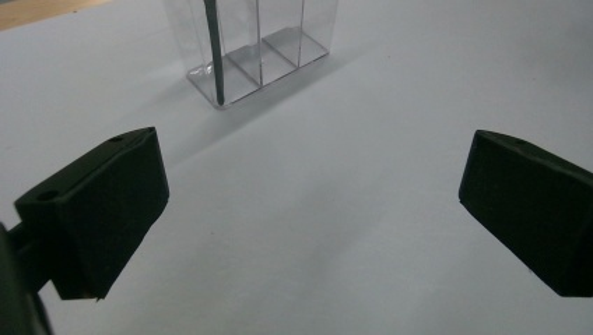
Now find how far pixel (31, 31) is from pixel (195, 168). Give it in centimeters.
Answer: Roughly 24.0 centimetres in a straight line.
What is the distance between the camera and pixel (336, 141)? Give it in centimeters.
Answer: Close to 23.5 centimetres.
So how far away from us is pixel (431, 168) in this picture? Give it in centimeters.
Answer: 22.5 centimetres, roughly.
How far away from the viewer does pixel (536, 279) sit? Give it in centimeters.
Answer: The camera is 18.3 centimetres from pixel (536, 279).
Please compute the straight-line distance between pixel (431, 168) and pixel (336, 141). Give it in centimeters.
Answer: It comes to 7.3 centimetres.
